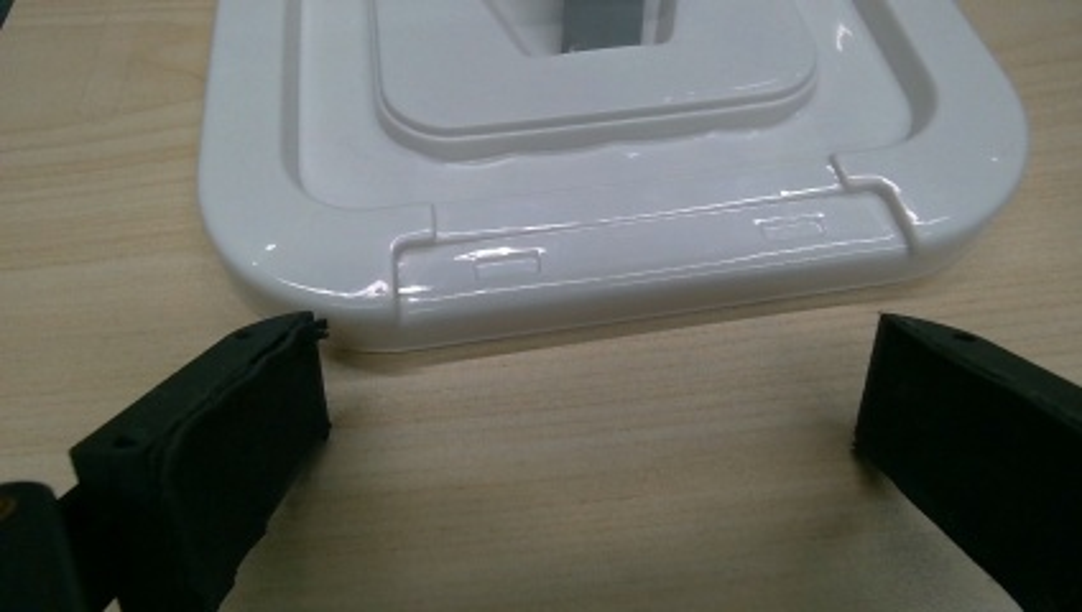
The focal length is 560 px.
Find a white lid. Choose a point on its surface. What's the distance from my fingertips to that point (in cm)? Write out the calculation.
Where the fingertips would meet: at (588, 342), depth ≈ 11.4 cm
White lid: at (611, 164), depth ≈ 11.7 cm
Ahead = object depth - fingertip depth = 11.7 - 11.4 = 0.3 cm
Right of the fingertips ≈ 0.5 cm
Down from the fingertips ≈ -3.7 cm
Straight-line distance = sqrt(ahead^2 + right^2 + down^2) = sqrt(0.3^2 + 0.5^2 + (-3.7)^2) = 3.7 cm
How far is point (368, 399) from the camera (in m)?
0.104
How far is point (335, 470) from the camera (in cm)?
9.8
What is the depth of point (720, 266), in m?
0.103
